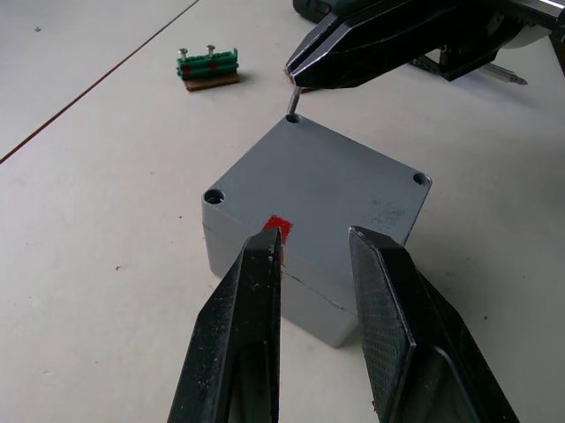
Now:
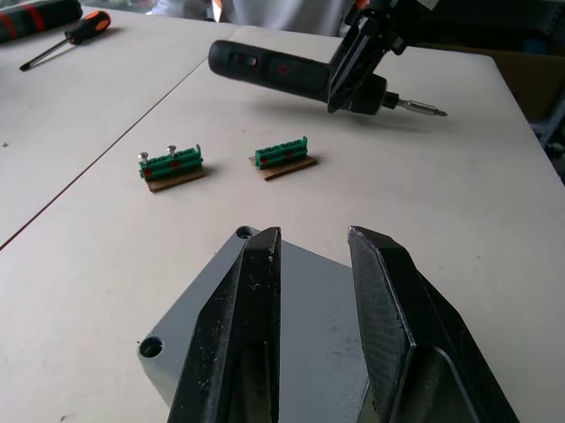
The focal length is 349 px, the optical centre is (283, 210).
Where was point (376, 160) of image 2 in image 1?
[406, 87]
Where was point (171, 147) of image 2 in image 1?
[210, 47]
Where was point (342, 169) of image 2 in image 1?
[373, 91]
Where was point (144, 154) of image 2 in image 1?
[183, 50]
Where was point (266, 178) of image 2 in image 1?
[299, 90]
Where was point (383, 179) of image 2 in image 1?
[411, 105]
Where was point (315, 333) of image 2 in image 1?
[357, 203]
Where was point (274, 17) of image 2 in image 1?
out of view
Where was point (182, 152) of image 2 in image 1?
[219, 55]
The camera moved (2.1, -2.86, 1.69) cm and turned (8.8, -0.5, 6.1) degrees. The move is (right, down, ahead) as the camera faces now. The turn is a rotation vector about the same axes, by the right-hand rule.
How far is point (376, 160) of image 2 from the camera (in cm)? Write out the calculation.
Same point in image 1: (406, 87)
Lens distortion: small
Corrected for the turn = (406, 87) rotated by (-8.8, 0.5, -6.1) degrees = (394, 132)
Disparity in y = 132 − 160 = -28 px
Pixels from centre = 132 − 210 = -78 px
Depth = (focal length × move down − pixels from centre × move ahead) ÷ disparity = (349 × (-2.86) − (-78) × 1.69) ÷ (-28) = (-998.14 − (-131.82)) ÷ (-28) = -866.32 ÷ (-28) = 30.9 cm
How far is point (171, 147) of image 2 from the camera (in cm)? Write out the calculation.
Same point in image 1: (210, 47)
Lens distortion: small
Corrected for the turn = (210, 47) rotated by (-8.8, 0.5, -6.1) degrees = (204, 116)
Disparity in x = 204 − 171 = 33 px
Pixels from centre = 204 − 283 = -79 px
Depth = (focal length × move right − pixels from centre × move ahead) ÷ disparity = (349 × 2.1 − (-79) × 1.69) ÷ 33 = (732.9 − (-133.51)) ÷ 33 = 866.41 ÷ 33 = 26.3 cm
